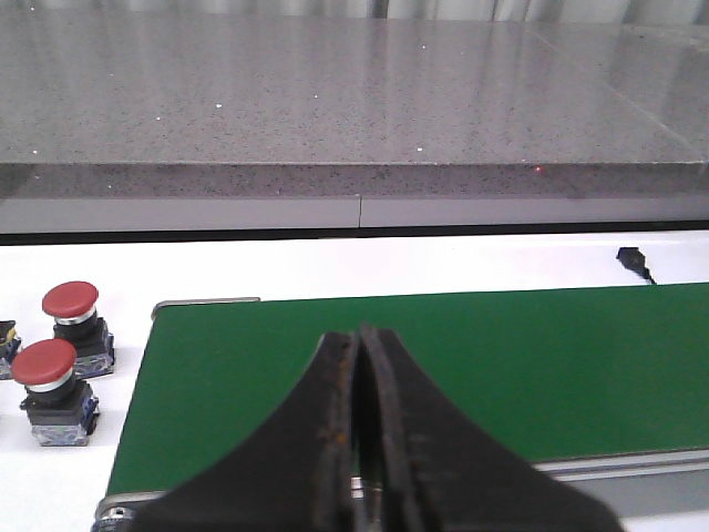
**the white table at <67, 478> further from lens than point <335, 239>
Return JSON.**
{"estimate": false}

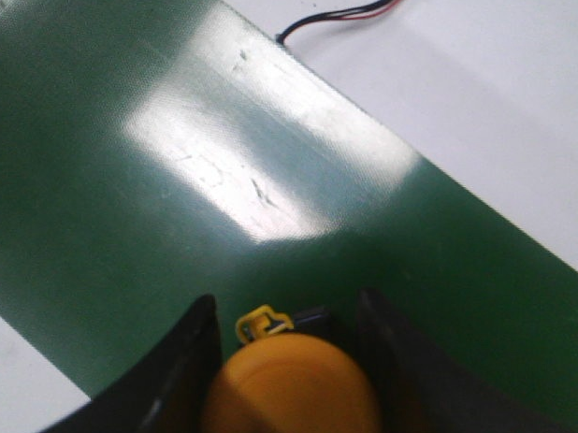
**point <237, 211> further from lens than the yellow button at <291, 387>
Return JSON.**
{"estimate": true}

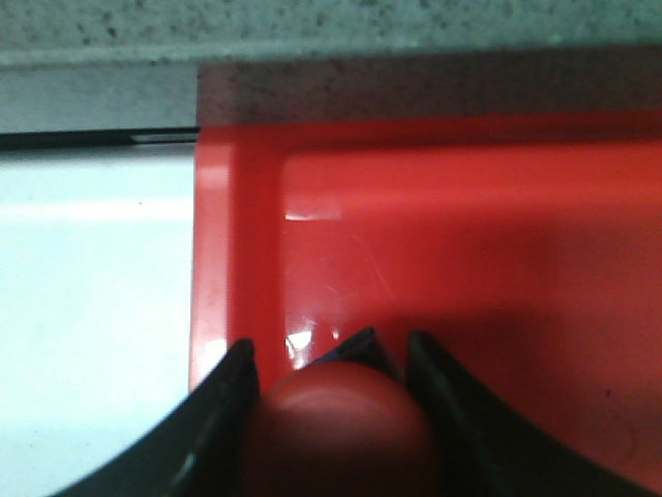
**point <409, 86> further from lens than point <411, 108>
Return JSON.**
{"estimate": false}

